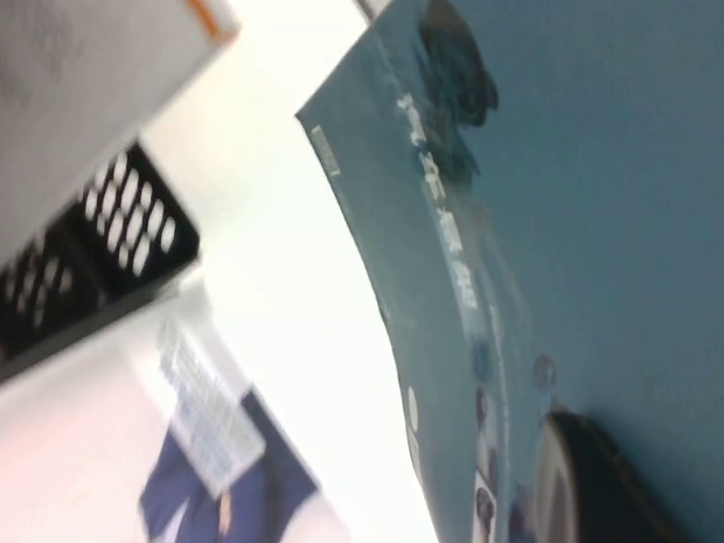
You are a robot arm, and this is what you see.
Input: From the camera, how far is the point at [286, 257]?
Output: Roughly 0.702 metres from the viewpoint.
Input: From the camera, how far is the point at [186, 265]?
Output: Roughly 0.488 metres from the viewpoint.
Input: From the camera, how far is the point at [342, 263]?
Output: Roughly 0.754 metres from the viewpoint.
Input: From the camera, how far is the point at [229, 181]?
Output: Roughly 0.696 metres from the viewpoint.
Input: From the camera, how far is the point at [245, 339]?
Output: Roughly 0.614 metres from the viewpoint.
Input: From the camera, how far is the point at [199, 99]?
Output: Roughly 0.722 metres from the viewpoint.
